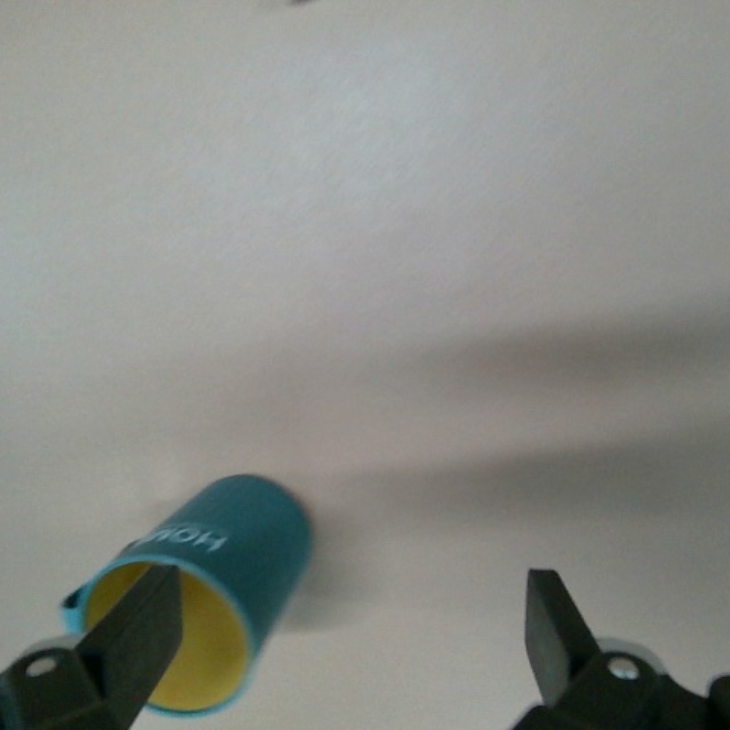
Along the approach axis only, how far from the fingertips to the cup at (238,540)?
(1) 4 in (2) 7 in (3) 2 in (4) 1 in
Answer: 1
Left or right of the gripper: the cup?
(1) left (2) right
Answer: 1
